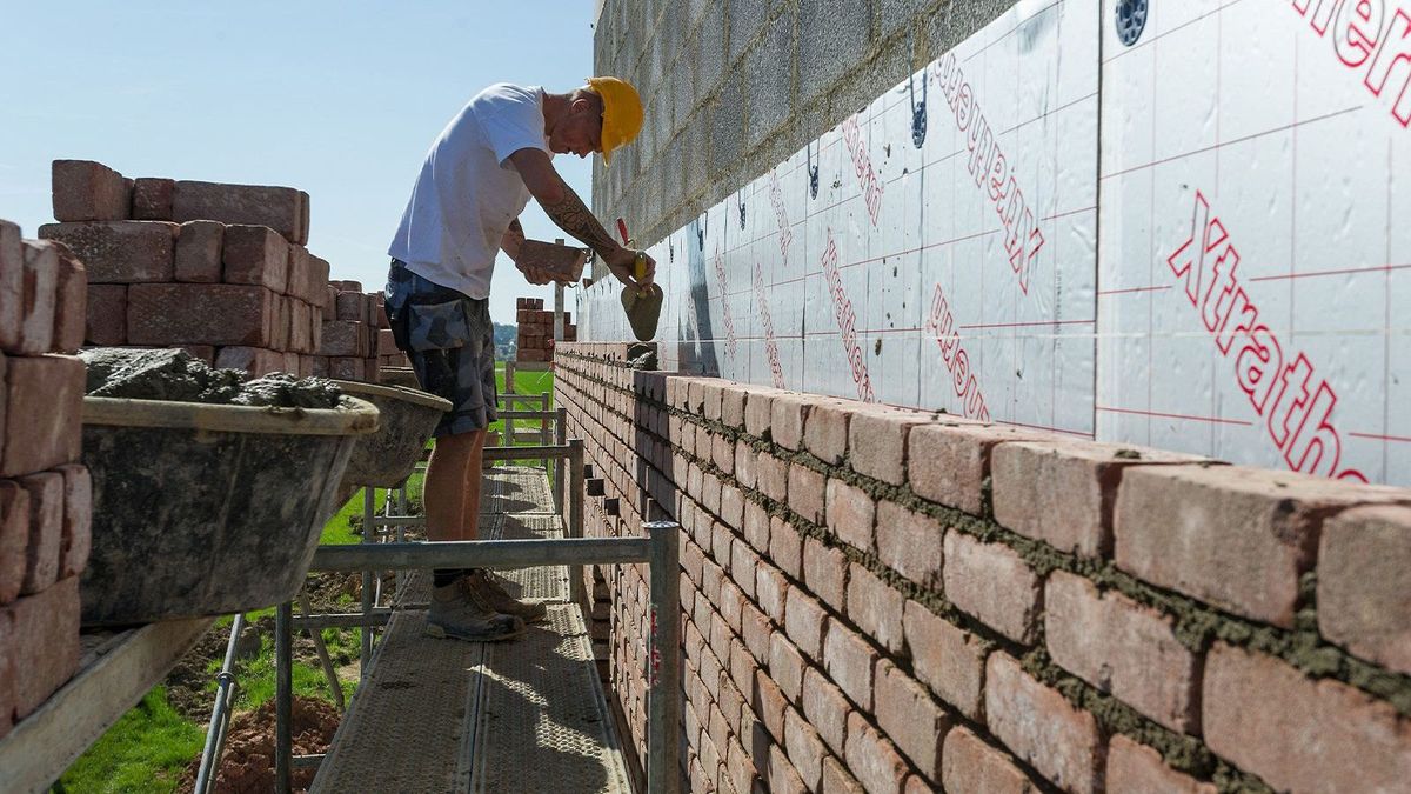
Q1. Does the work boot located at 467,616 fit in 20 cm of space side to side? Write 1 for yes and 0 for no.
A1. 1

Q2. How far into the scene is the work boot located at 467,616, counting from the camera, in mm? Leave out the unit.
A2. 3254

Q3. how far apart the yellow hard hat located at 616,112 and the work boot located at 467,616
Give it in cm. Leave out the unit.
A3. 121.6

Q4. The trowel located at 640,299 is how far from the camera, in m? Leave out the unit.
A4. 3.371

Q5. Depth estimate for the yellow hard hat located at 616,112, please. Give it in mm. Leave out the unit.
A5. 3217

